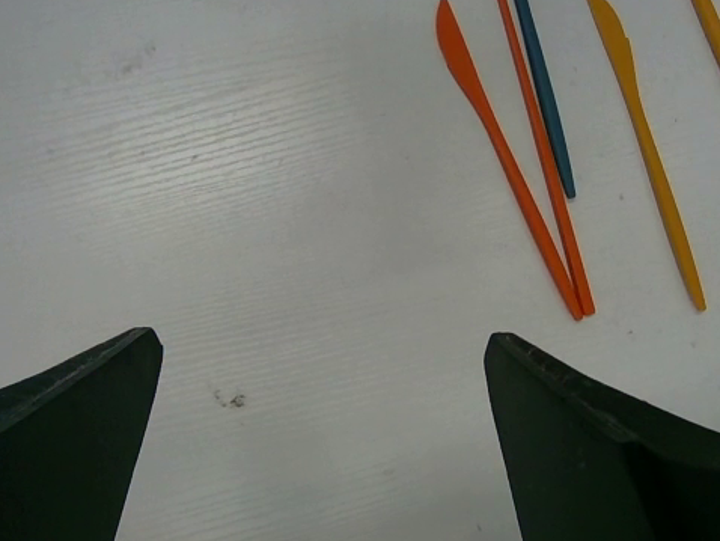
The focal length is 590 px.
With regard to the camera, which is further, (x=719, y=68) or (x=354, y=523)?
(x=719, y=68)

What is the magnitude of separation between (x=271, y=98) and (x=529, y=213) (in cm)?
14.8

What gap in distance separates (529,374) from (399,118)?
22.0 cm

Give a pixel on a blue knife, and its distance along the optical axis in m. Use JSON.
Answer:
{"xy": [532, 44], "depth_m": 0.318}

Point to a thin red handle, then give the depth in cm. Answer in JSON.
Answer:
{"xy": [541, 146], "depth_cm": 31.5}

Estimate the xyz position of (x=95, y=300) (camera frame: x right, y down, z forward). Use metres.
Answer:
(-0.136, 0.016, 0.298)

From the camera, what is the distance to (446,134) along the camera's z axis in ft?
1.03

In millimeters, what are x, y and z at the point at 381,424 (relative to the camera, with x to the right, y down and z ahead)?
(11, 79, 304)

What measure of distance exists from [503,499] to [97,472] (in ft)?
0.80

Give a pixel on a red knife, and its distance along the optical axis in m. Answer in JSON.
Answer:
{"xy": [502, 149], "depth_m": 0.313}

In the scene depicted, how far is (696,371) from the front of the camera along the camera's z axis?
316 mm

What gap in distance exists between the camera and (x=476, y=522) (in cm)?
30.5

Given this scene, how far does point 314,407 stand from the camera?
30.2cm

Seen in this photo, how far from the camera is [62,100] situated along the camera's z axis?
0.990ft

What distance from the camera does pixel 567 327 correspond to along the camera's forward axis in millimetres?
313

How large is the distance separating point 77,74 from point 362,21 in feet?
0.50

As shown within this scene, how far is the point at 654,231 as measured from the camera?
31.9 centimetres

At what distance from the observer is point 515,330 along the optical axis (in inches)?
12.25

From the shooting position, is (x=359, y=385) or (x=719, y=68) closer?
(x=359, y=385)
